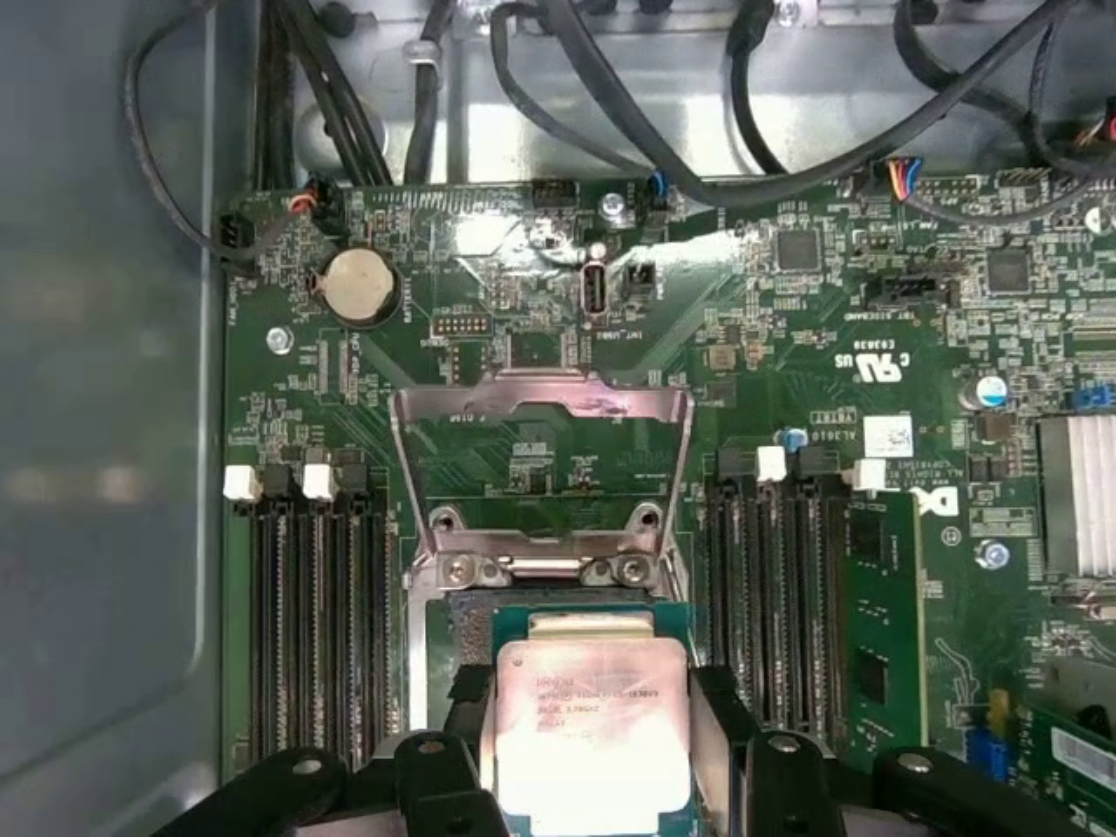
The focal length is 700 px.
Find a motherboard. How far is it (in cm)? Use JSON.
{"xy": [815, 419], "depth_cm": 19.0}
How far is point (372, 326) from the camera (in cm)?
19.4
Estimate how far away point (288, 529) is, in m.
0.187
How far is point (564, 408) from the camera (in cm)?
19.1
